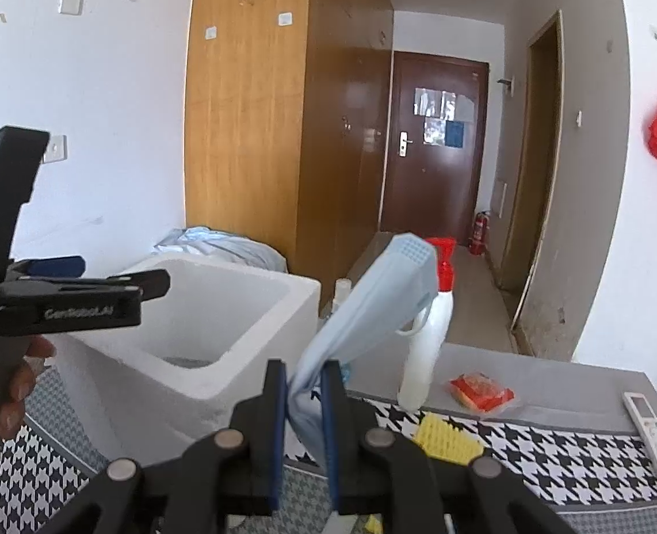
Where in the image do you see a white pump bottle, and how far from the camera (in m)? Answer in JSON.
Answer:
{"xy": [428, 343], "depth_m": 0.350}

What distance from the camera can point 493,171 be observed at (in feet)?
11.124

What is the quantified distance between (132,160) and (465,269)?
2.800 metres

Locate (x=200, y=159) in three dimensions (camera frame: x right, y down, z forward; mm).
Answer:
(-584, -505, 1504)

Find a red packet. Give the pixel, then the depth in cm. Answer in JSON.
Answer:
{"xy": [483, 389], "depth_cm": 39.0}

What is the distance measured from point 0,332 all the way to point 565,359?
5.493 ft

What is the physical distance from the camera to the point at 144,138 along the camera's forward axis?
1.242 meters

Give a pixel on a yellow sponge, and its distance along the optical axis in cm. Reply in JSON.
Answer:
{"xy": [449, 438], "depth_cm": 26.4}

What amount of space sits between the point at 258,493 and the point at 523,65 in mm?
3238

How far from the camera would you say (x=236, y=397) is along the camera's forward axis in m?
0.188

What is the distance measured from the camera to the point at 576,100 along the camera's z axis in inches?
51.87

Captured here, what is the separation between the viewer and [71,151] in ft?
3.000

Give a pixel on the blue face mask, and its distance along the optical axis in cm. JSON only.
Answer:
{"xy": [374, 302], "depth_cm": 12.4}

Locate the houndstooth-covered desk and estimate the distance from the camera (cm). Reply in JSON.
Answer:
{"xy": [561, 455], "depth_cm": 30.2}

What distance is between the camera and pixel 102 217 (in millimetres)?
1124

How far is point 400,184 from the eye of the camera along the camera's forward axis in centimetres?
373.0

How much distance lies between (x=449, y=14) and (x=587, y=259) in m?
3.178

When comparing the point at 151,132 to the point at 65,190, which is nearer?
the point at 65,190

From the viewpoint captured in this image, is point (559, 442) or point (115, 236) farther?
point (115, 236)

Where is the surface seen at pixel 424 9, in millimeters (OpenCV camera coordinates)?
(1078, -2734, 2918)

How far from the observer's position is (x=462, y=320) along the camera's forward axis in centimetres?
217.6

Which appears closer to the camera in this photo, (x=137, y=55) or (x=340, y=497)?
(x=340, y=497)
